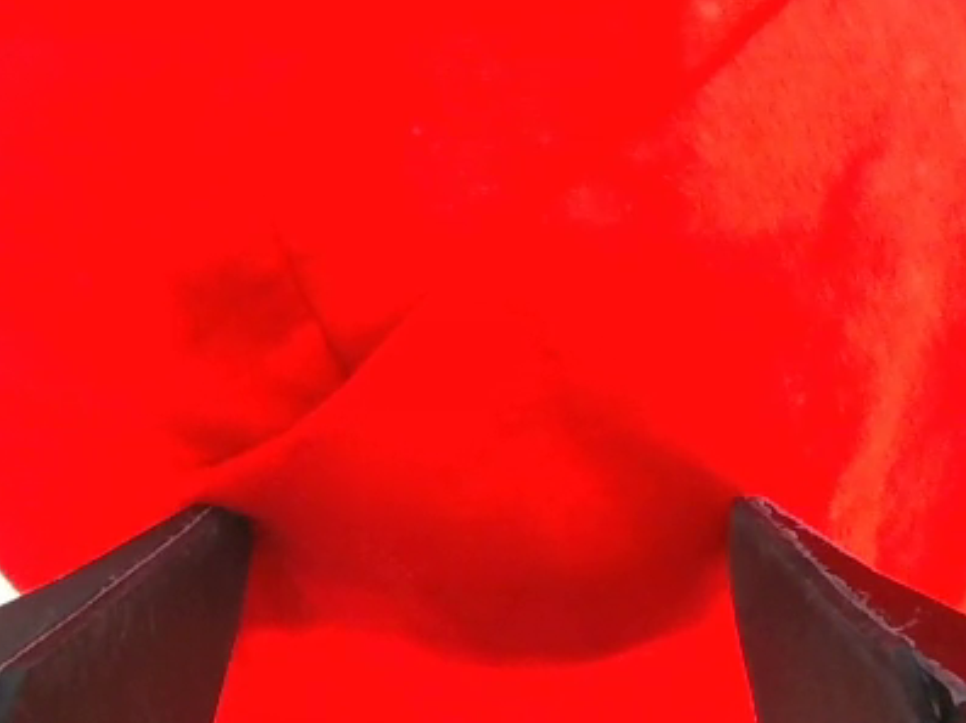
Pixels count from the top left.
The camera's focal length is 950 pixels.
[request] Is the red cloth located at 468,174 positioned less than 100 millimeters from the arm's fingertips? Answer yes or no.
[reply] yes
